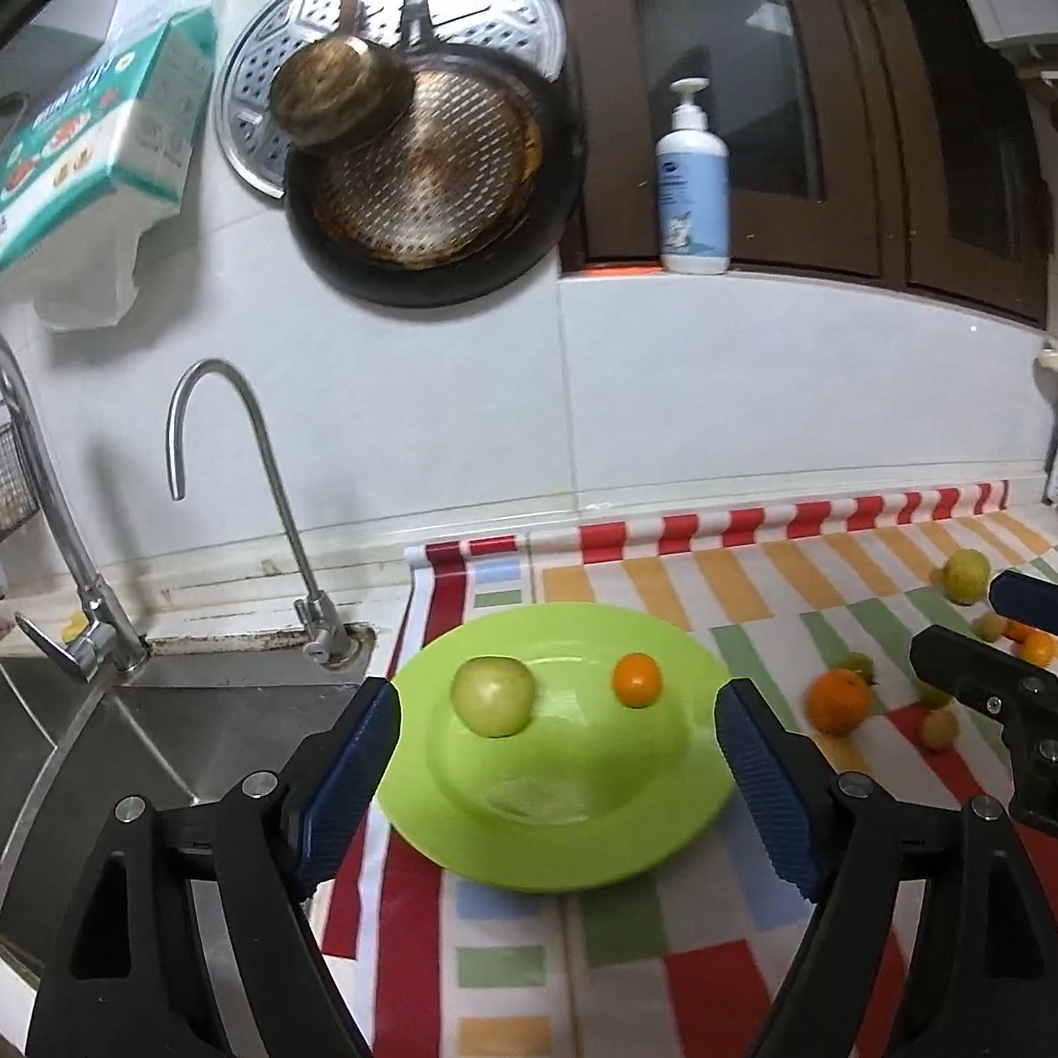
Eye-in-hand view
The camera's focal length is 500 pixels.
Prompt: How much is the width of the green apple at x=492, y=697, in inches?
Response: The span of the green apple at x=492, y=697 from edge to edge is 2 in.

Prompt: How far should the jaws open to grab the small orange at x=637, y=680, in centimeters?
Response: A gripper closing on the small orange at x=637, y=680 needs an opening of about 3 cm.

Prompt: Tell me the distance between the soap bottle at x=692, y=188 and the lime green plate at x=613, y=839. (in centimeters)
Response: The Euclidean distance from the soap bottle at x=692, y=188 to the lime green plate at x=613, y=839 measures 46 cm.

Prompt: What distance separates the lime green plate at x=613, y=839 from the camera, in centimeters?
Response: The lime green plate at x=613, y=839 sits 21 cm from the camera.

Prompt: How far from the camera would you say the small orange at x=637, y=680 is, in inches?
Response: From the lens, the small orange at x=637, y=680 is about 11 in away.

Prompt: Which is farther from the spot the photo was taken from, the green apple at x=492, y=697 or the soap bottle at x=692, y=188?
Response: Seen from the camera, of the green apple at x=492, y=697 and the soap bottle at x=692, y=188 the further one is the soap bottle.

